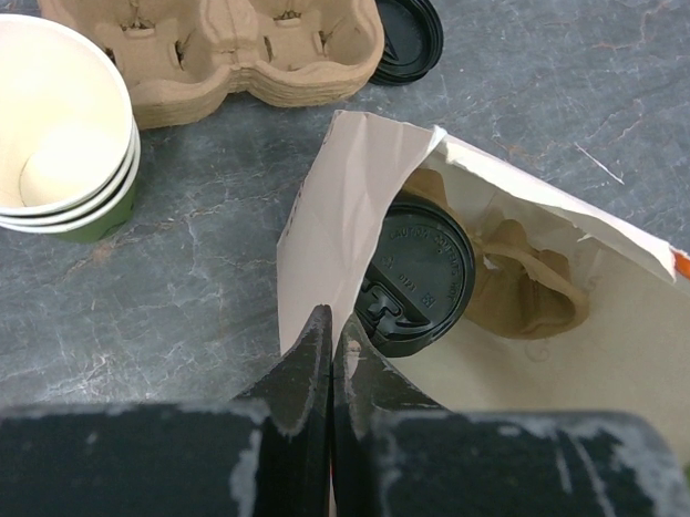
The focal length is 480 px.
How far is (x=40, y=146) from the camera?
29.7 cm

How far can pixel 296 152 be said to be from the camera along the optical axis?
0.387 metres

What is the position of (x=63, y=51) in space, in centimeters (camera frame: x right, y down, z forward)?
(-13.1, -9.7, 22.0)

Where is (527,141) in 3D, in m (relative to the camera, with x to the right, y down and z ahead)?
(0.175, -0.112, 0.459)

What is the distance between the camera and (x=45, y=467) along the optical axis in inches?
1.23

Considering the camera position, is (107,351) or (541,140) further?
(541,140)

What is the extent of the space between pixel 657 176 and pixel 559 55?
0.165 meters

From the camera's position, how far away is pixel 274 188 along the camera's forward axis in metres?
0.375

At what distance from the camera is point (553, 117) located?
18.62 inches

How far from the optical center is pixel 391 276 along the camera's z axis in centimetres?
24.8

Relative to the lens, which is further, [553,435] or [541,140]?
[541,140]

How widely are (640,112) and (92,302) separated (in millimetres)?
557

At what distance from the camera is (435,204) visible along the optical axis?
10.12 inches

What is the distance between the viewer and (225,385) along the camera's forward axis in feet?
1.124

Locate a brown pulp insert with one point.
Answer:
(527,289)

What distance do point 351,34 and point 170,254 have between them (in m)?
0.207

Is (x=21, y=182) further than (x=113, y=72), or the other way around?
(x=21, y=182)

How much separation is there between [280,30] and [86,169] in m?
0.174
